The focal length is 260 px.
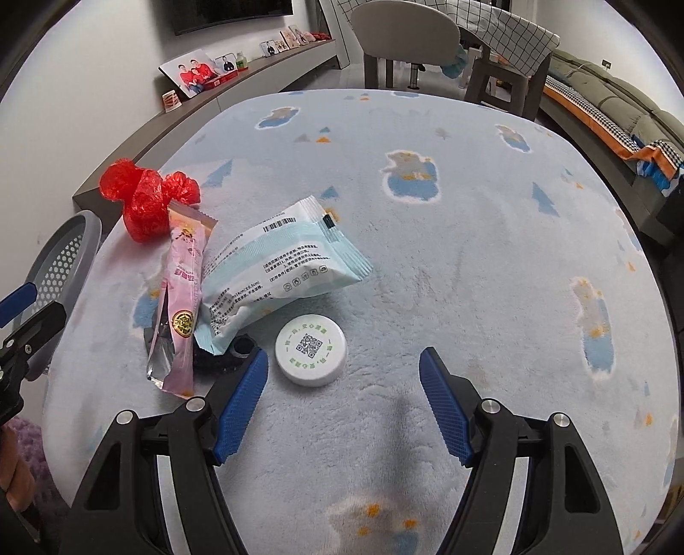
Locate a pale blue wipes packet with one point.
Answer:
(278, 273)

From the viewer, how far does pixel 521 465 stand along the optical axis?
99 mm

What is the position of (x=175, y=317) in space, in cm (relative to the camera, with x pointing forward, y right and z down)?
(11.8, -8.9, 1.4)

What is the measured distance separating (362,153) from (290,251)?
17.4 centimetres

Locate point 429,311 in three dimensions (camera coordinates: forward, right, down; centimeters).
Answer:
(15.4, 5.2, 1.2)

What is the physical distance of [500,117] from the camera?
1.056 ft

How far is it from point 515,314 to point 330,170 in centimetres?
20.0

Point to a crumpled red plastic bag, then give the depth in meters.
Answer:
(145, 200), 0.168 meters

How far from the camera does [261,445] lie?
0.389ft

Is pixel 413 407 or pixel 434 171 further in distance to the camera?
pixel 434 171

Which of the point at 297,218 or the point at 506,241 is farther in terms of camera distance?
the point at 506,241

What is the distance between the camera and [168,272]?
0.412 feet

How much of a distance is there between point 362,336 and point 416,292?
4.5cm

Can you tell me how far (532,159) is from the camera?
0.825 ft

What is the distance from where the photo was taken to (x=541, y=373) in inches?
4.96

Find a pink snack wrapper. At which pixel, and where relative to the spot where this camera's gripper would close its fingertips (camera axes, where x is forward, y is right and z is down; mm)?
(182,299), offset (-5, -89, -32)

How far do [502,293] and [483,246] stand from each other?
0.137ft

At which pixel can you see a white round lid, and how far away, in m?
[310,355], 0.133 m

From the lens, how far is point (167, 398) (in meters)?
0.13

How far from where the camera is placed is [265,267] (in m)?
0.13

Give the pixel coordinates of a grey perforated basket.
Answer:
[64,265]

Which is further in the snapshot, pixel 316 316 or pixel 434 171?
pixel 434 171
